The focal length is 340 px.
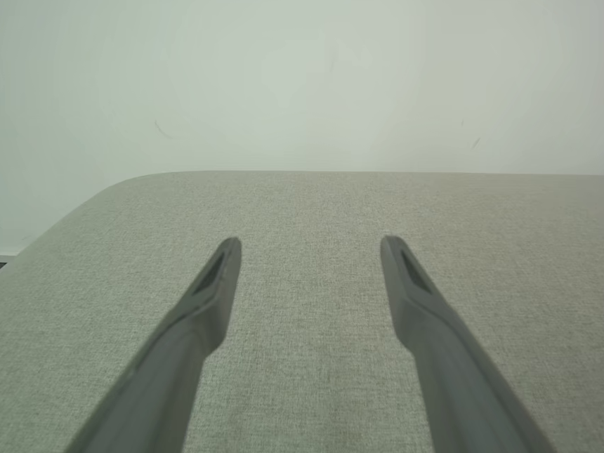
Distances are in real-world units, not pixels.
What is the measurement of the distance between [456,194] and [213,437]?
357 millimetres

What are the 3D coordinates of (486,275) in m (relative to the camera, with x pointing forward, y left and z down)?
(0.274, -0.150, 0.040)

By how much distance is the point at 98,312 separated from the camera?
0.26 meters

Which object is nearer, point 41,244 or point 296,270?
point 296,270

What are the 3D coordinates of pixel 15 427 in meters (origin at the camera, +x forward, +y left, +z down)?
(0.188, 0.167, 0.117)

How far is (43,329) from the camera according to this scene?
0.25 meters

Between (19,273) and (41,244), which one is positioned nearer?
(19,273)

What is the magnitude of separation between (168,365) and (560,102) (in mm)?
762

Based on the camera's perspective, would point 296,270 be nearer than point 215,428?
No

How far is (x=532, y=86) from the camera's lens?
0.59m

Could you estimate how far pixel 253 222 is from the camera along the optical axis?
14.04 inches

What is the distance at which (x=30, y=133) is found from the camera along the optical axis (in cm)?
67.3

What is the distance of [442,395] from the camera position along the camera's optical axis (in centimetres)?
6.6

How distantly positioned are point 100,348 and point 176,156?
51.2 cm

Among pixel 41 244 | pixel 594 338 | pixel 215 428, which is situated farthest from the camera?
pixel 41 244

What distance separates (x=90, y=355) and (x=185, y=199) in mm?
225

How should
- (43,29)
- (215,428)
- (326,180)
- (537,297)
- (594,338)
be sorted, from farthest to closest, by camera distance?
1. (43,29)
2. (326,180)
3. (537,297)
4. (594,338)
5. (215,428)

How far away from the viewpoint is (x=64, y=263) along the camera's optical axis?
32.2 cm

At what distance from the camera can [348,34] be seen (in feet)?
1.86

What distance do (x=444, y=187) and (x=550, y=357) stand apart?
25.6 cm

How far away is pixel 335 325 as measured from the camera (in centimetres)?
24.0

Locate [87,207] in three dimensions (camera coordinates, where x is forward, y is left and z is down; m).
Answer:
(0.430, 0.271, -0.024)

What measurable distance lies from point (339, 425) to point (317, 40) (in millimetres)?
572
